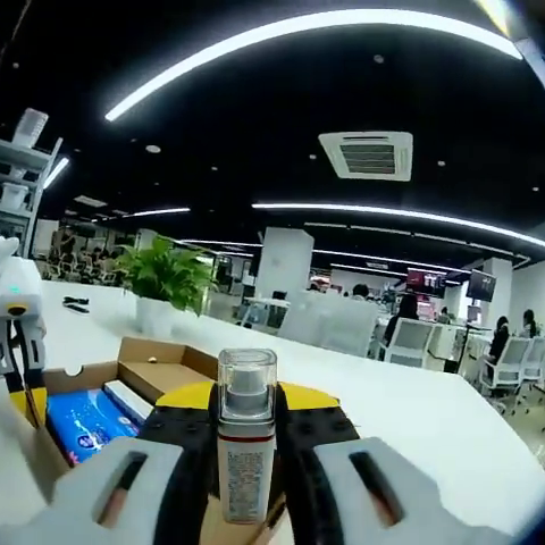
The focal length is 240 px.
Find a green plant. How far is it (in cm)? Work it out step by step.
Location: (165, 273)
Edges: (154, 299), (173, 249)
Apparent size = sqrt((173 - 154)**2 + (299 - 249)**2) = 53 px
Physical size ~ 18.2 cm
Depth = focal length * physical size / apparent size = 240 * 18.2 / 53 = 82.4 cm
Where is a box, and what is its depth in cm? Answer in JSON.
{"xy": [154, 368], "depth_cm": 34.7}
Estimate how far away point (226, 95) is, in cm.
183.9
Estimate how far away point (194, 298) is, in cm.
81.7
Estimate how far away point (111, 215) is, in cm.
473.9
